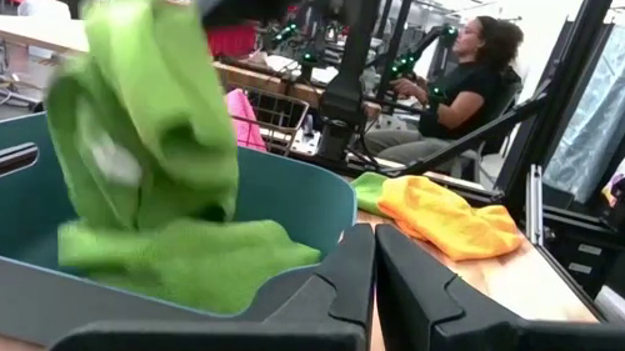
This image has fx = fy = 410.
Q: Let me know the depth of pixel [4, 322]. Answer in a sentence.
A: From the viewpoint of this photo, pixel [4, 322] is 276mm away.
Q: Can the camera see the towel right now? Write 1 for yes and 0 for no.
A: 1
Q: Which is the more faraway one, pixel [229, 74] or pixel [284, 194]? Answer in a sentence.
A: Seen from the camera, of pixel [229, 74] and pixel [284, 194] the further one is pixel [229, 74].
